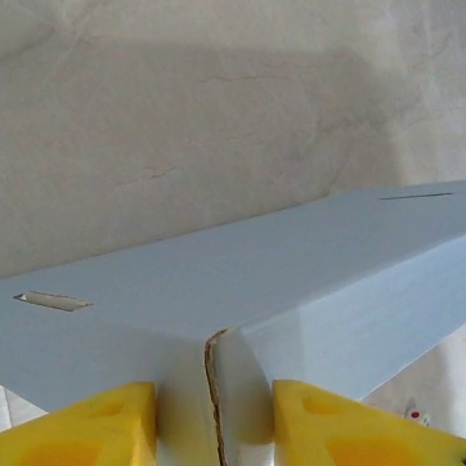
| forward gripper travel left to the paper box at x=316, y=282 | 1 inch |
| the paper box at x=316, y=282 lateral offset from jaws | Right 1 inch |
